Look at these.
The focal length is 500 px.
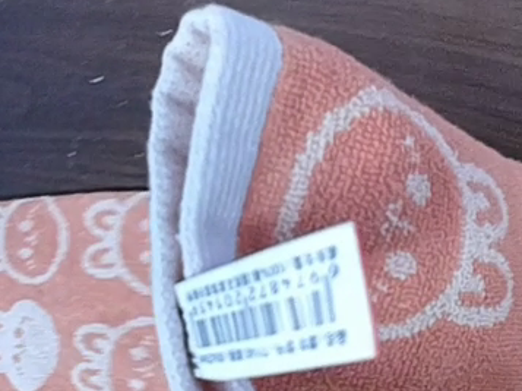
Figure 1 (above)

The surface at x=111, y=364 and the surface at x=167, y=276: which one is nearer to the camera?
the surface at x=167, y=276

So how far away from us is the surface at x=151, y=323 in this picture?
approximately 218 millimeters

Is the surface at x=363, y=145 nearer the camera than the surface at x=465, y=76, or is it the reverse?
the surface at x=363, y=145

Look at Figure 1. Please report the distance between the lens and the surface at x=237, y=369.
approximately 64 millimeters

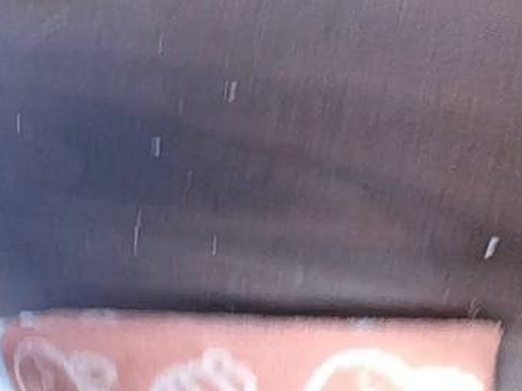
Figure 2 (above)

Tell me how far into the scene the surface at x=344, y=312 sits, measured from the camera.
approximately 188 millimeters

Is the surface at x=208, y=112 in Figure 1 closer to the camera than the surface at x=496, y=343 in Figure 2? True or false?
true

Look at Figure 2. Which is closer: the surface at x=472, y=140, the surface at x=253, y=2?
the surface at x=472, y=140

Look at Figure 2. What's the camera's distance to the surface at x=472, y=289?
approximately 167 millimeters

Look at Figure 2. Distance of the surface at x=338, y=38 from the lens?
approximately 202 millimeters

